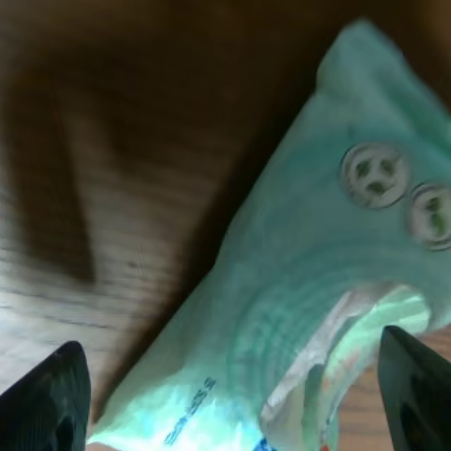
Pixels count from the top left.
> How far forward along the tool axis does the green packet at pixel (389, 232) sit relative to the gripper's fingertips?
1.0 cm
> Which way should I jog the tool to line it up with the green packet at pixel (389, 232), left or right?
right
